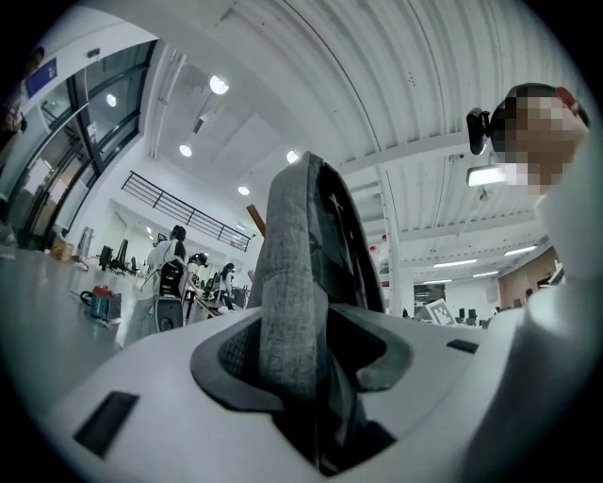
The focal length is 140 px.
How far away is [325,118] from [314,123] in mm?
116

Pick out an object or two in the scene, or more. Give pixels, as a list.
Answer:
- grey fabric (293, 311)

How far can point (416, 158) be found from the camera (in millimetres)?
1026

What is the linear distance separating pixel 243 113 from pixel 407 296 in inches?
274.76

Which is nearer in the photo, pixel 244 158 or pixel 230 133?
pixel 230 133

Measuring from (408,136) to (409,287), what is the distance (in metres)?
4.758

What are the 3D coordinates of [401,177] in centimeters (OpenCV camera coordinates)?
(124.8, -76.6, 146.9)

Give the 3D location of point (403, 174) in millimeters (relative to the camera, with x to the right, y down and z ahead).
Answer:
(1248, -786, 1425)

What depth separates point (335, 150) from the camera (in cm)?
137.1

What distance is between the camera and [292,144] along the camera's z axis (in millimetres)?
1343

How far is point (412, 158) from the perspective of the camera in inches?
40.85

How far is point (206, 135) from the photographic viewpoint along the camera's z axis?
9.913ft

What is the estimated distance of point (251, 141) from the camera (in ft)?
10.298

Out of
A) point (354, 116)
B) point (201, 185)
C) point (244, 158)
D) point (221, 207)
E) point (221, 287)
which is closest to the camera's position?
point (354, 116)

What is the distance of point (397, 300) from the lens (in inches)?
12.79

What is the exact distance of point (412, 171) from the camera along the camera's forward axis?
134.0 cm

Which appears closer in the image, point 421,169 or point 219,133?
point 421,169

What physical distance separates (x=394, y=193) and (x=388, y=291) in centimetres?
189.6
